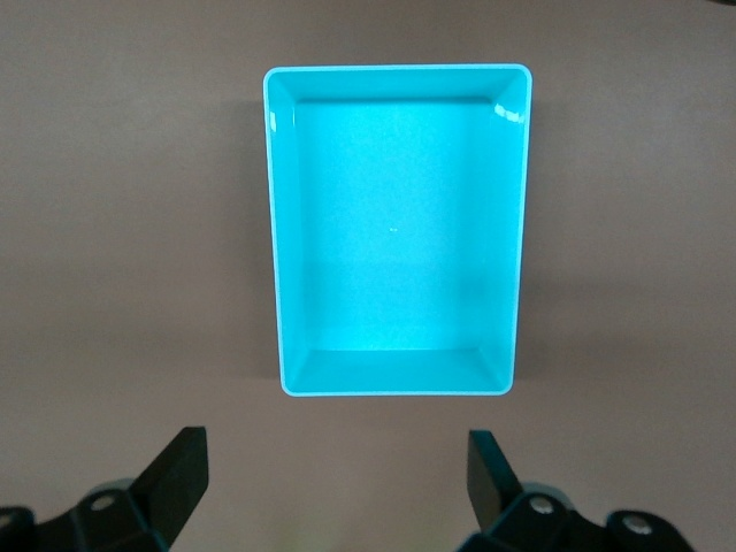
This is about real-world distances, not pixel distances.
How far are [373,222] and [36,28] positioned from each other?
379 millimetres

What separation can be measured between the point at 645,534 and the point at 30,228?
1.895ft

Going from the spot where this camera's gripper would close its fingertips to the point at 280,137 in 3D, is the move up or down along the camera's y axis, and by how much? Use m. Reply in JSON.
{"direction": "up", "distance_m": 0.186}

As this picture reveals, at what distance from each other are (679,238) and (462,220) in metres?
0.231

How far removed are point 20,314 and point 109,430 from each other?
6.60 inches

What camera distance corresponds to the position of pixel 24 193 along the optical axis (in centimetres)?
46.3

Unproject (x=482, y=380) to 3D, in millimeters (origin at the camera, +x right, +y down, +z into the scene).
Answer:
(108, 99, 430)

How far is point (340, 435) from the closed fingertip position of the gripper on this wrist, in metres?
0.388

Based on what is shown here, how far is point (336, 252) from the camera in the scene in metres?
0.485

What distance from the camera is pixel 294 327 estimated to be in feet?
1.475

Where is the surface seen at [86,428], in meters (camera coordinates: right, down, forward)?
(-0.342, 0.181, 0.530)

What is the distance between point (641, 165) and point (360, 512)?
0.512 meters

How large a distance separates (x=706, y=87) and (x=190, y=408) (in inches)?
25.50

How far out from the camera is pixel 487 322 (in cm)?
47.5

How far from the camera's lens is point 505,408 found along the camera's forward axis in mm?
522

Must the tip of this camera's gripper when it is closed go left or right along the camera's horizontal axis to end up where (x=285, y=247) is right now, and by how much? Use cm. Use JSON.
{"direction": "left", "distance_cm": 6.9}

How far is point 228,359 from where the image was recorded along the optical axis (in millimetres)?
507

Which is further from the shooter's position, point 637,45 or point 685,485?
point 685,485

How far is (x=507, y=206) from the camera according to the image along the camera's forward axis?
1.336 feet

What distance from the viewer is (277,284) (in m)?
0.395

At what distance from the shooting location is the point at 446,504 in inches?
21.58

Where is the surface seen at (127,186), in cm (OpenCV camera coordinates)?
(-25.4, -9.5, 46.0)

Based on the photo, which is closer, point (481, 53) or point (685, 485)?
point (481, 53)

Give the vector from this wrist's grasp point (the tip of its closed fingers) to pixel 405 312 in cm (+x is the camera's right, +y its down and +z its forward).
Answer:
(5.0, -2.1, 33.9)
